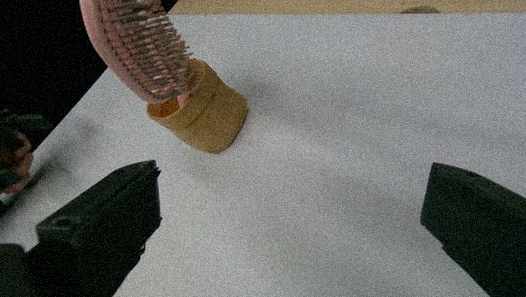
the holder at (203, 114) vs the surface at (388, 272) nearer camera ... surface at (388, 272)
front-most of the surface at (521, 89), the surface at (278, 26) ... surface at (521, 89)
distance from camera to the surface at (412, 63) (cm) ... 25.1
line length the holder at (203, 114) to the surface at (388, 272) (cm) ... 20.0
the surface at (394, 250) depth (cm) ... 18.5
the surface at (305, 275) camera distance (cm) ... 20.3
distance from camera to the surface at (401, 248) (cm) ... 18.4
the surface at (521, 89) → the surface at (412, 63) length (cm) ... 8.2
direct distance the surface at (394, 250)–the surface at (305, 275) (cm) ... 6.6
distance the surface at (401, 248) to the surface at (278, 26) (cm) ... 31.4
